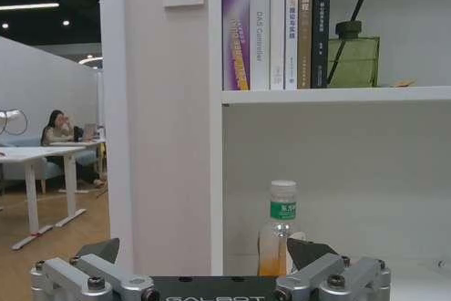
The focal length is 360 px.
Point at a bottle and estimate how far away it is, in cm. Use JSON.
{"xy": [273, 234], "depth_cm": 56.4}
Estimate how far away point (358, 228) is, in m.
0.761
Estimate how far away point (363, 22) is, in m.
0.703
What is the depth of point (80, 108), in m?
6.858
